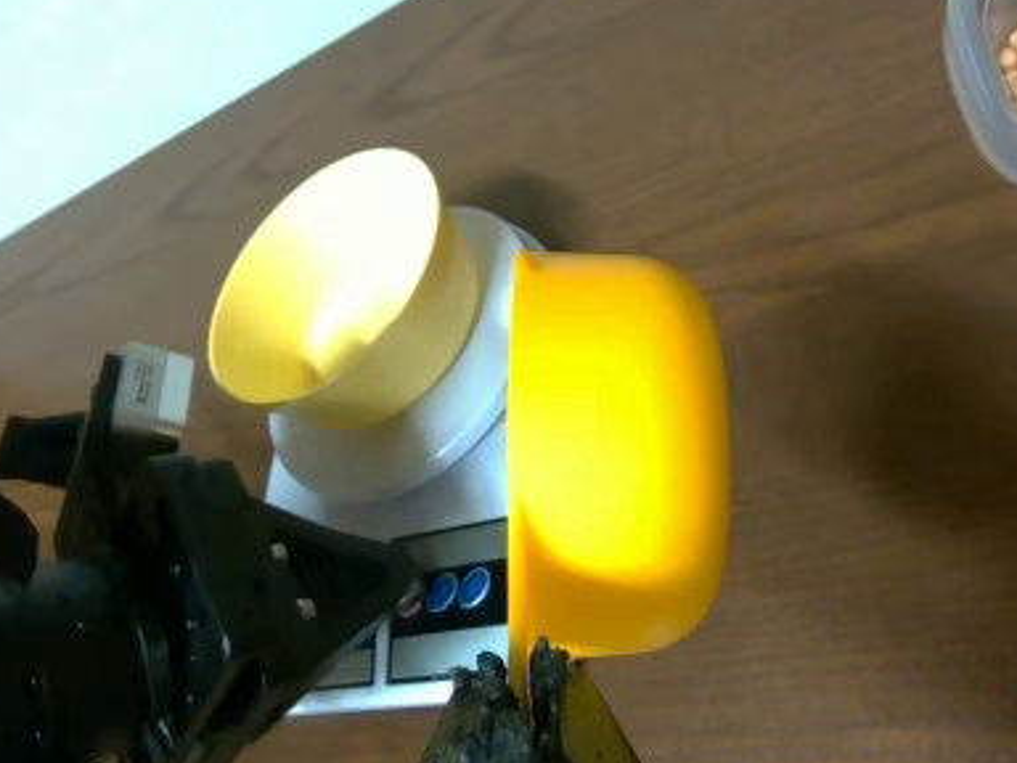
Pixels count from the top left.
[INFO] the bright yellow scoop at (618,372) camera depth (inches): 4.4
[INFO] true length of the bright yellow scoop at (618,372) (inches): 2.2
